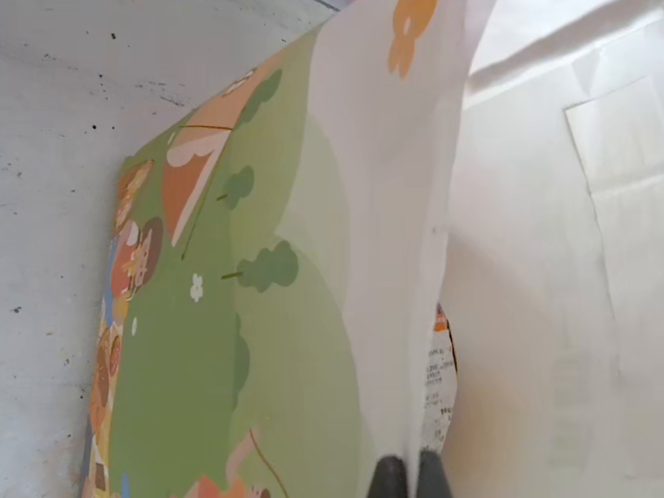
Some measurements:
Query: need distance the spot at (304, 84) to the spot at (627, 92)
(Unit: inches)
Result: About 5.4 in.
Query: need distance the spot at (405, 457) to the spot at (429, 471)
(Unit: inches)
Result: About 0.2 in.
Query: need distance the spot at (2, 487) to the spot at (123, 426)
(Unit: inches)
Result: About 3.4 in.
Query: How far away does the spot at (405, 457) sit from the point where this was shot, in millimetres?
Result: About 92 mm.
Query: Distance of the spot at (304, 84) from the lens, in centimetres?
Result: About 14.1 cm.
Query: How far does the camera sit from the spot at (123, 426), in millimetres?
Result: About 225 mm.
